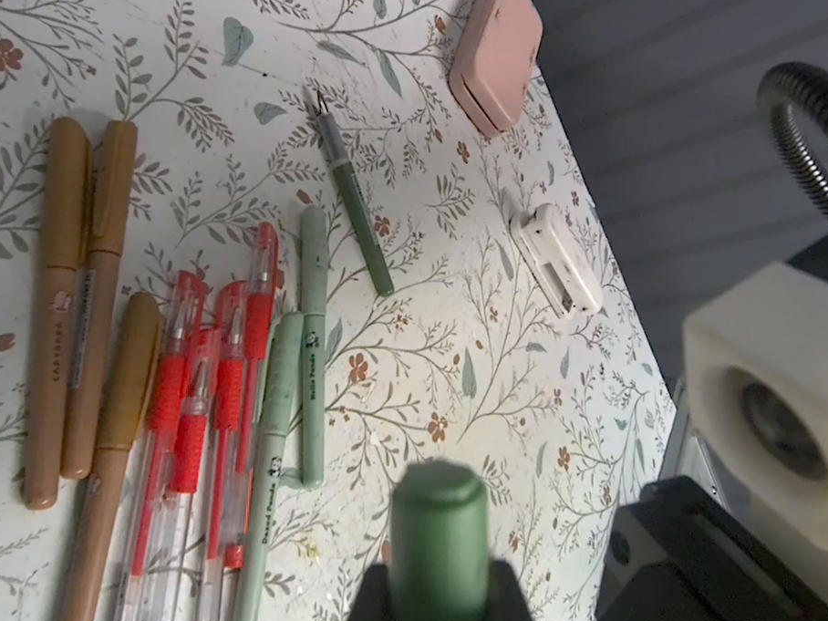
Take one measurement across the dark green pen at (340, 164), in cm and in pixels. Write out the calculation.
Real size ≈ 12.7 cm
Edges: (313, 87), (386, 296)
Apparent size = √((386 - 313)² + (296 - 87)²) = 221 px
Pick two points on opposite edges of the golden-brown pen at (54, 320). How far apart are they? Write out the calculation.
Real size ≈ 13.6 cm
Edges: (38, 508), (72, 118)
Apparent size = √((72 - 38)² + (508 - 118)²) = 391 px
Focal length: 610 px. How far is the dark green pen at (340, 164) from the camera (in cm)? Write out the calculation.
Distance from the camera = focal length · real size / apparent size = 610 · 12.7 / 221 = 35.1 cm
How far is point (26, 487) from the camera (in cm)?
21.0
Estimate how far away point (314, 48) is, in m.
0.383
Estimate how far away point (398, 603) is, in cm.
7.6
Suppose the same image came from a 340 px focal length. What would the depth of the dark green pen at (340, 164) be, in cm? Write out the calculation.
Distance from the camera = focal length · real size / apparent size = 340 · 12.7 / 221 = 19.5 cm
